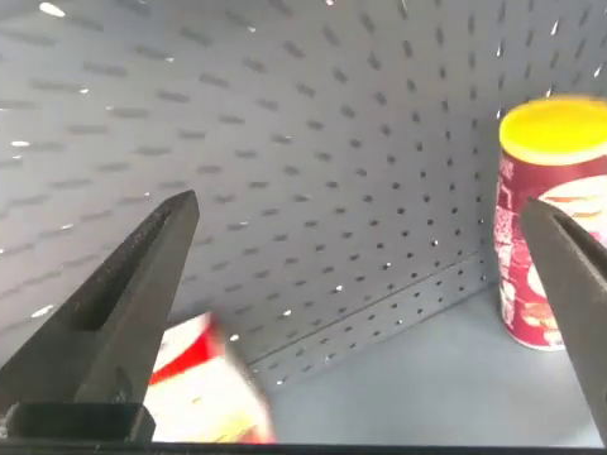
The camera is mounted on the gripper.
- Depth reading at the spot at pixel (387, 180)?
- About 31.6 centimeters
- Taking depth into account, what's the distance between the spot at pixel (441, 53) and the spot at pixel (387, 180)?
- About 9.4 centimeters
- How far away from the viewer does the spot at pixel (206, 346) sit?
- About 30.9 centimeters
